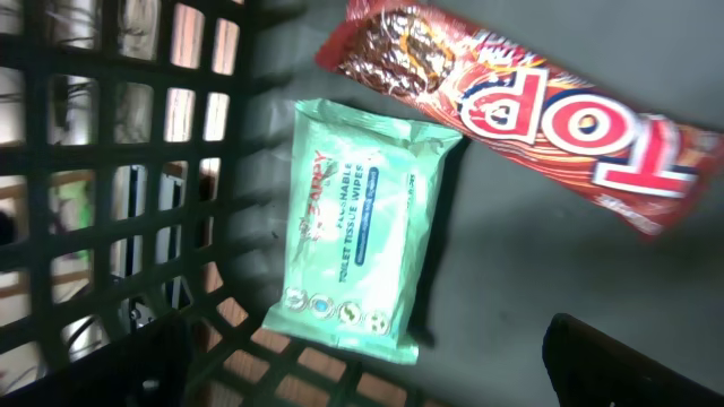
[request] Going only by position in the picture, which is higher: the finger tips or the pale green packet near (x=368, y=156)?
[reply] the pale green packet near (x=368, y=156)
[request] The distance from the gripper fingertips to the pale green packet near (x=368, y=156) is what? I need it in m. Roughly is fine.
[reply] approx. 0.10 m
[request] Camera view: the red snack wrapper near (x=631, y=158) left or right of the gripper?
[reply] right
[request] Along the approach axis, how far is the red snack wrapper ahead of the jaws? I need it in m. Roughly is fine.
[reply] approx. 0.07 m
